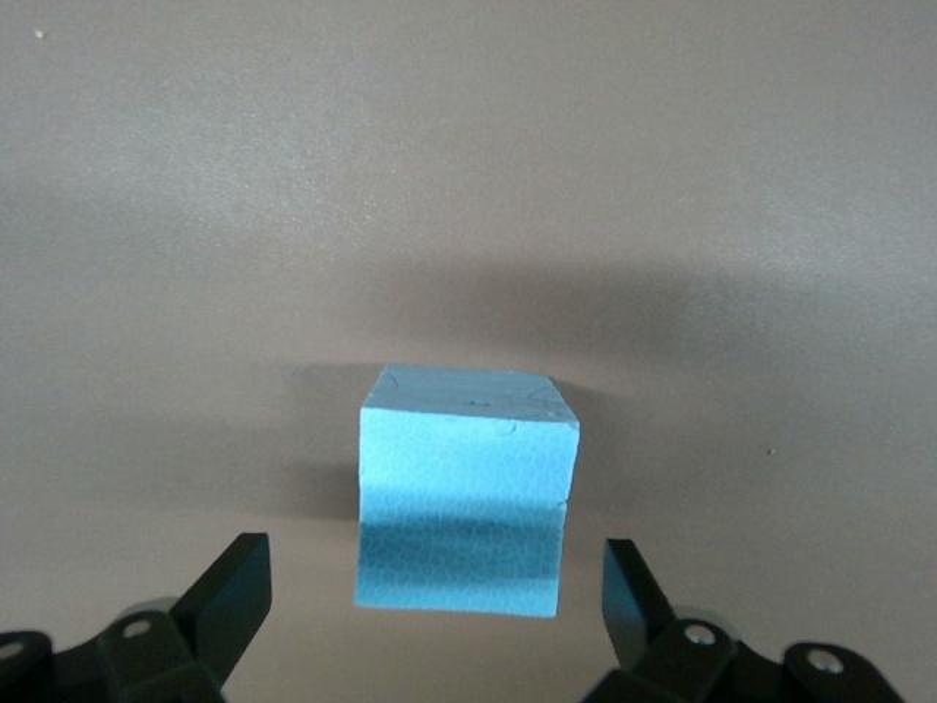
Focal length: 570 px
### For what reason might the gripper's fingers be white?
The gripper's fingers are in fact black, not white.

### What depth would a depth sensor at the camera report for the blue block seen at (466, 484)?
156 millimetres

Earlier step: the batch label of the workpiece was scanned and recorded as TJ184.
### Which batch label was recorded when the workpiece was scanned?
TJ184

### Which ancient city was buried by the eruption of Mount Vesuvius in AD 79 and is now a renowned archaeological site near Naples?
Pompeii

### Lateral shift needed to align the end effector with the blue block seen at (466, 484)?
Right 8 millimetres

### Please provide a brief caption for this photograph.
Foam-like block before a robotic gripper

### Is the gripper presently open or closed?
The gripper is open, with its two fingers spread apart.

